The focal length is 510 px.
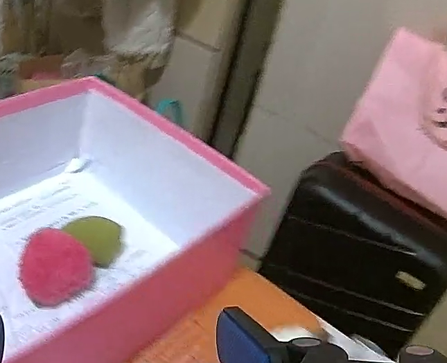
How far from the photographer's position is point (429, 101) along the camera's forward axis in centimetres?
89.0

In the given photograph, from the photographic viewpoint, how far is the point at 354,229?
918 mm

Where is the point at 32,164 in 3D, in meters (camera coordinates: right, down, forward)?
(-0.181, -0.017, 0.469)

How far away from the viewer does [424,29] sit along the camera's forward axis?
0.933m

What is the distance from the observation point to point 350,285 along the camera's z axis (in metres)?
0.948

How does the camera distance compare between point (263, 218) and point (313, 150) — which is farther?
point (263, 218)

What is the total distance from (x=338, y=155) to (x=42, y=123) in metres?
0.732

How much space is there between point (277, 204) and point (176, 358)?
88.0 cm

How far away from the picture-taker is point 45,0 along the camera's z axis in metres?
1.456

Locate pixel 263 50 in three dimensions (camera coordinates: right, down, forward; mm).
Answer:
(106, -318, 1237)

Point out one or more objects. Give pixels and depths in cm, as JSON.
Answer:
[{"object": "box", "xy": [117, 333], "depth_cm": 31.4}]

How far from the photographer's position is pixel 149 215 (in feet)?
1.605

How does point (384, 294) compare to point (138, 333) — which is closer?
point (138, 333)

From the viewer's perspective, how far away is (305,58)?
108.1 cm

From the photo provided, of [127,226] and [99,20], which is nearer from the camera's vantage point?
[127,226]

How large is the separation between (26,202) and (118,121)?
0.118m

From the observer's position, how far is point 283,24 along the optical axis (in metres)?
1.080

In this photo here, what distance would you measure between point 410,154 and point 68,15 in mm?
1056
